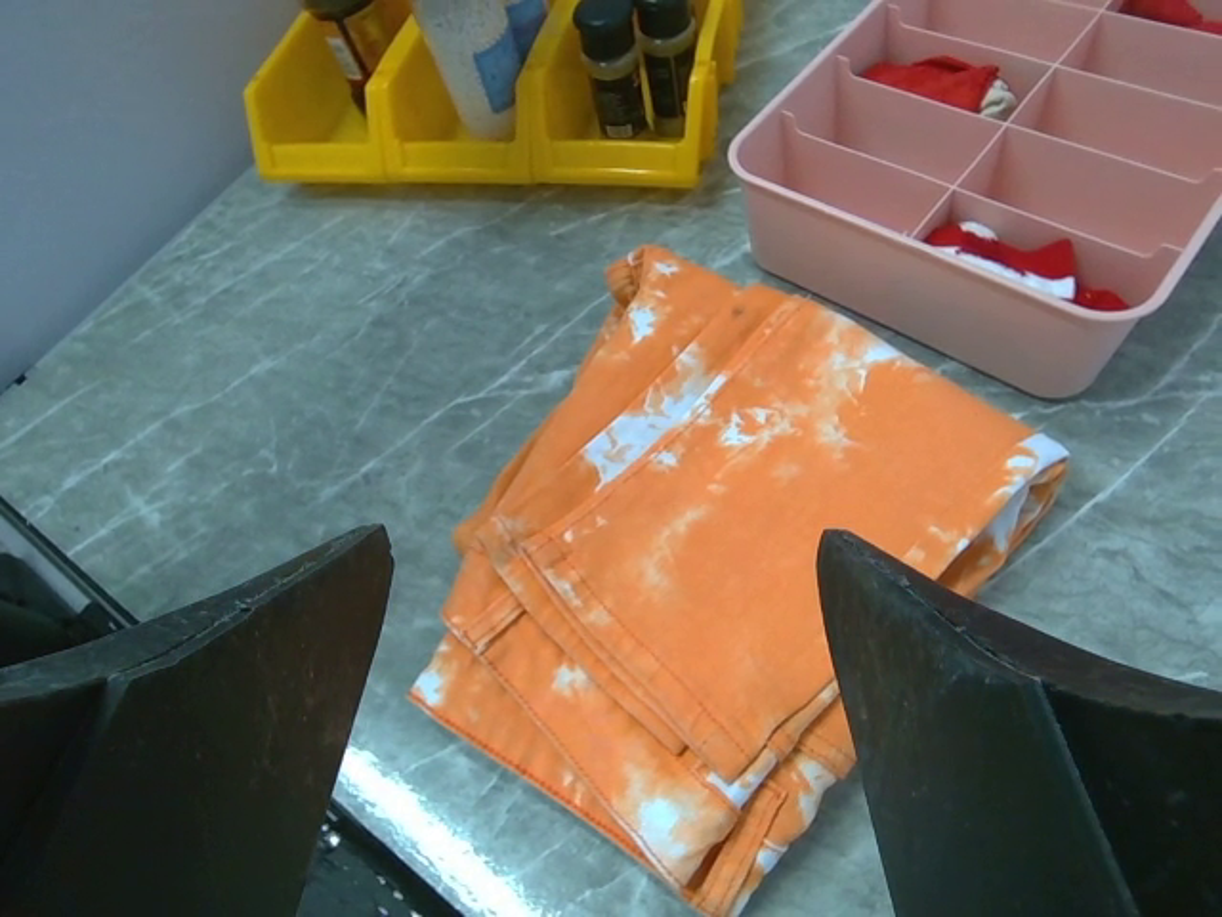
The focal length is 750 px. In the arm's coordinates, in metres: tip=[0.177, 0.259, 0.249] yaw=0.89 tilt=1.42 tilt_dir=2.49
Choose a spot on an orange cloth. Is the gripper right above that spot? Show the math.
Orange cloth: at (634, 658)
Where the gripper would land: (716, 737)
Error right in the picture ~ -0.037 m
Error up in the picture ~ 0.038 m
Picture right, in the arm's axes = (cos(yaw), sin(yaw)) = (cos(0.89), sin(0.89)) = (0.629, 0.777)
Picture up, in the arm's axes = (-sin(yaw), cos(yaw)) = (-0.777, 0.629)
Move = error right * picture right + error up * picture up = -0.037 * (0.629, 0.777) + 0.038 * (-0.777, 0.629) = (-0.053, -0.005) m
Goal = tip + move = (0.177, 0.259) + (-0.053, -0.005) = (0.124, 0.254) m
Length of the move = sqrt((-0.053)**2 + (-0.005)**2) = 0.053 m
Lined up (within 0.02 m)? 0.053 >= 0.02, so no
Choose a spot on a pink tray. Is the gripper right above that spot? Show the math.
Pink tray: at (1104, 161)
Where the gripper would land: (716, 737)
Error right in the picture ~ 0.229 m
Error up in the picture ~ 0.286 m
Picture right, in the arm's axes = (cos(yaw), sin(yaw)) = (cos(0.89), sin(0.89)) = (0.629, 0.777)
Picture up, in the arm's axes = (-sin(yaw), cos(yaw)) = (-0.777, 0.629)
Move = error right * picture right + error up * picture up = 0.229 * (0.629, 0.777) + 0.286 * (-0.777, 0.629) = (-0.078, 0.358) m
Goal = tip + move = (0.177, 0.259) + (-0.078, 0.358) = (0.099, 0.617) m
Length of the move = sqrt((-0.078)**2 + 0.358**2) = 0.366 m
Lined up (within 0.02 m)? 0.366 >= 0.02, so no
